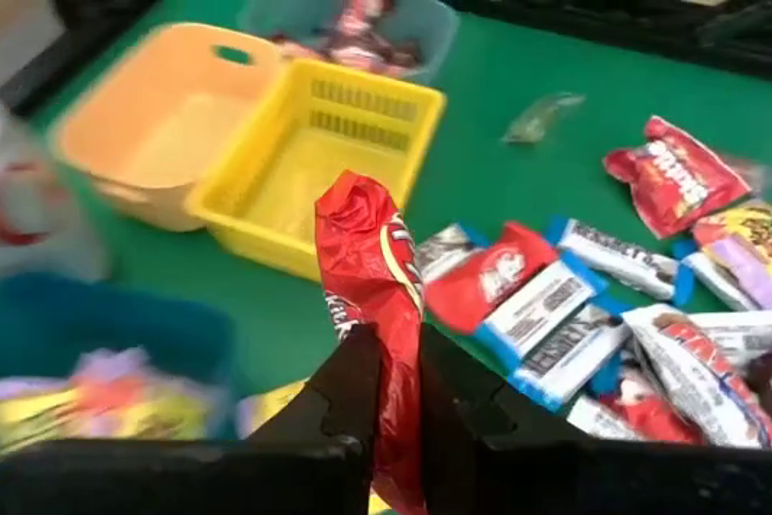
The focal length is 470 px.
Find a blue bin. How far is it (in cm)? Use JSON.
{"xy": [424, 20], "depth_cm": 38.1}
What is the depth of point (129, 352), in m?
0.240
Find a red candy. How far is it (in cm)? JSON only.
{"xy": [684, 182], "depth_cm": 32.0}
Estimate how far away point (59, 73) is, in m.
0.397
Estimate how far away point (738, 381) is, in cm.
23.2
